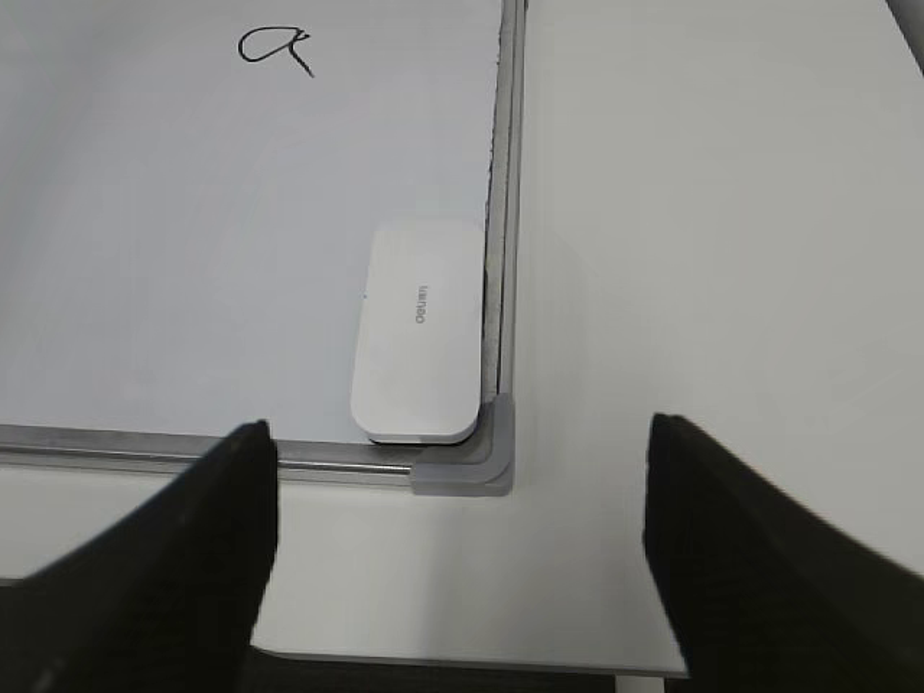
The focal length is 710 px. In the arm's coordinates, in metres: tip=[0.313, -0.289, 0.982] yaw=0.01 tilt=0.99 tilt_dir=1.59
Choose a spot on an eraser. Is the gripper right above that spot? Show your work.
Eraser: pixel (419, 331)
Where the gripper would land: (459, 647)
Error right in the picture ≈ -0.019 m
Error up in the picture ≈ 0.146 m
Picture right, in the arm's axes = (cos(yaw), sin(yaw)) = (cos(0.01), sin(0.01)) = (1.000, 0.010)
Picture up, in the arm's axes = (-sin(yaw), cos(yaw)) = (-0.010, 1.000)
Move = error right × picture right + error up × picture up = -0.019 × (1.000, 0.010) + 0.146 × (-0.010, 1.000) = (-0.020, 0.146) m
New position = tip + move = (0.313, -0.289) + (-0.020, 0.146) = (0.293, -0.143) m
Distance to move = √((-0.020)² + 0.146²) = 0.147 m
Lined up (within 0.02 m)? 0.147 ≥ 0.02, so no
